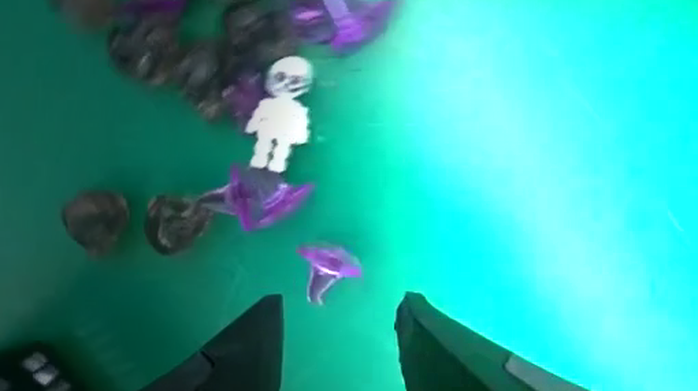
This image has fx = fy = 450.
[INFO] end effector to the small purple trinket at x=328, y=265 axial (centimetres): 5
